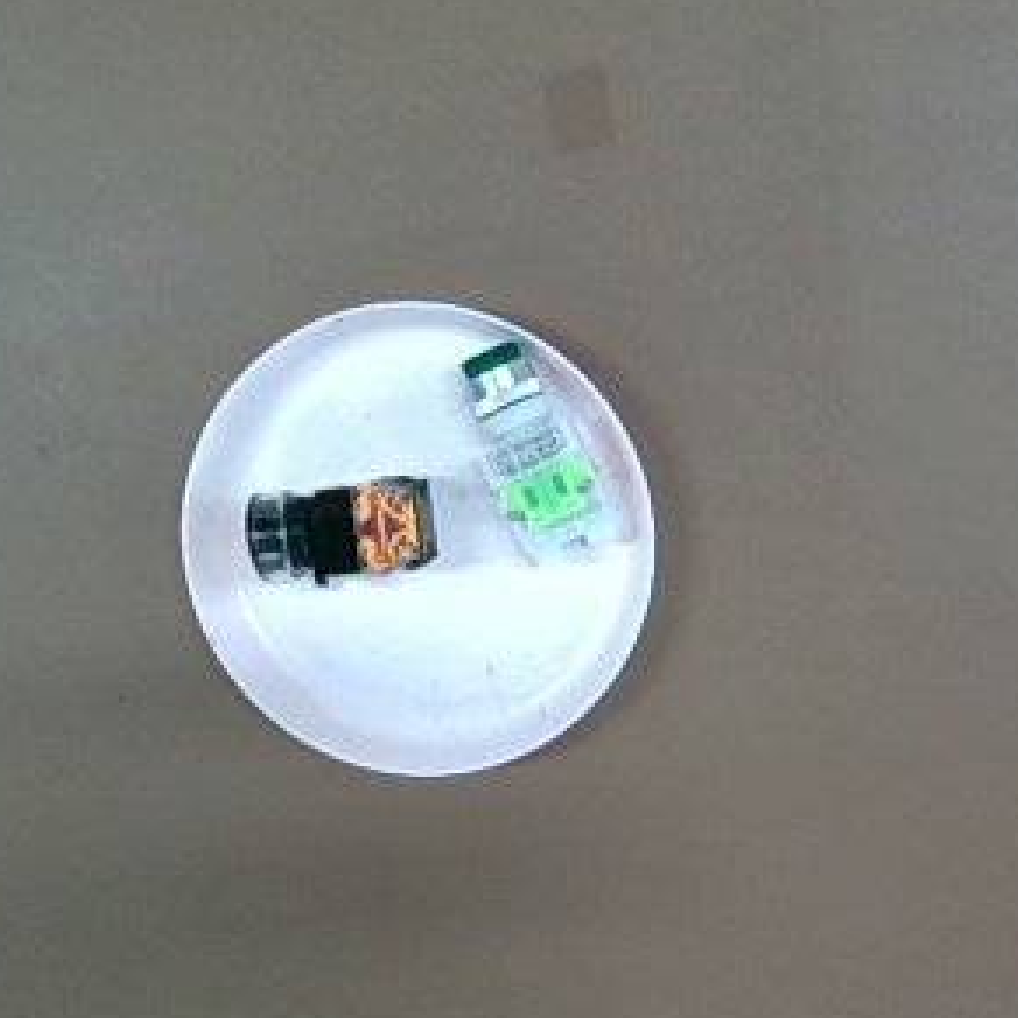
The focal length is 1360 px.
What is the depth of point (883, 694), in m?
0.55
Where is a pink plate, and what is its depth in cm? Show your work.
Location: (418, 718)
Edge pixels: (180, 538), (655, 538)
Size in the image = 655 − 180 = 475 px
Physical size ≈ 18.7 cm
Distance from the camera = focal length × physical size / size in the image = 1360 × 18.7 / 475 = 53.5 cm
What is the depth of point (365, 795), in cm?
56.3
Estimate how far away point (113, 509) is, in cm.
54.7
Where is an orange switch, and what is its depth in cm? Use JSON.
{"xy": [355, 526], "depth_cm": 51.4}
